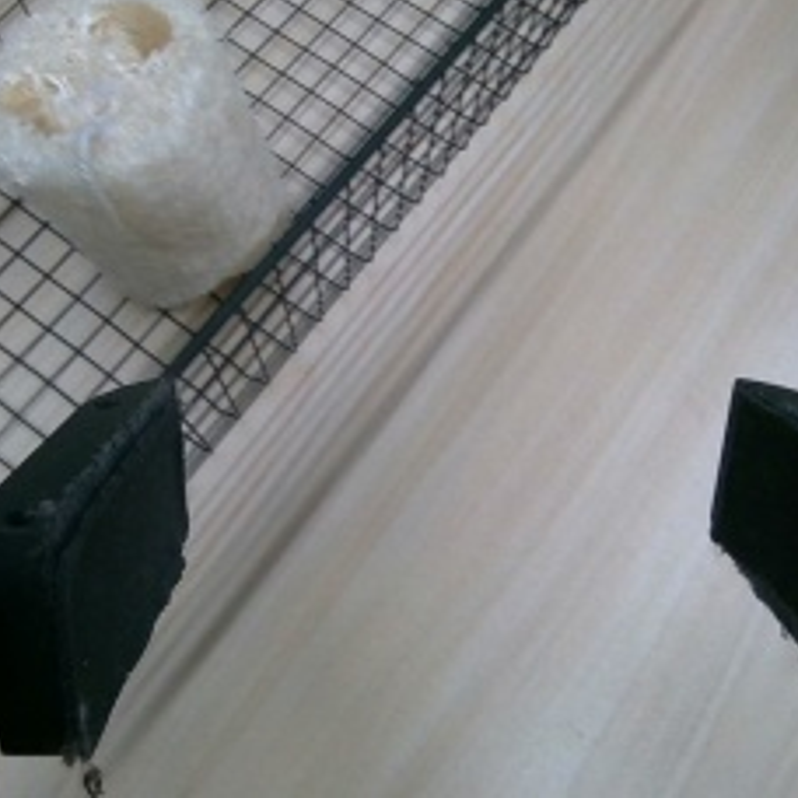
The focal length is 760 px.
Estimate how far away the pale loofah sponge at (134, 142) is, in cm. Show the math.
Real size ≈ 5.7 cm
Edges: (53, 225), (226, 51)
Size in pixels = √((226 − 53)² + (225 − 51)²) = 245 px
Depth = focal length × real size / size in pixels = 760 × 5.7 / 245 = 17.7 cm
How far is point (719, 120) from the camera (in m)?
0.27
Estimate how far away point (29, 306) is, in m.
0.24
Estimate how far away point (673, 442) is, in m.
0.24
